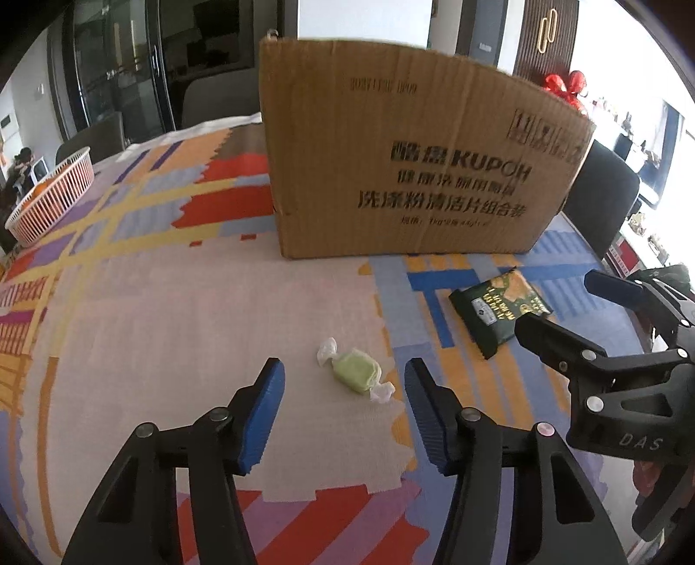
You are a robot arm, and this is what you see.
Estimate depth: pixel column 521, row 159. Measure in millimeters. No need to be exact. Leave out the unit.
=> 127
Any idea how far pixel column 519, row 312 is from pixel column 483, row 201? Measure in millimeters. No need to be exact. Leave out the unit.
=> 82
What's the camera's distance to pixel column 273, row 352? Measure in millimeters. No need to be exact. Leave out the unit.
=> 150
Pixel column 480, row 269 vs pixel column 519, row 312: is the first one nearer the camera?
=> No.
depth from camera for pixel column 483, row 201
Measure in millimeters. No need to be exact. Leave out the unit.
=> 158
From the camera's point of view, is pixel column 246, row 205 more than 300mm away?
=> No.
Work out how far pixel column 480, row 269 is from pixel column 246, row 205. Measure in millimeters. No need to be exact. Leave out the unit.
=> 219
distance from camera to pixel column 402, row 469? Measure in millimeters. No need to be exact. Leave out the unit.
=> 113
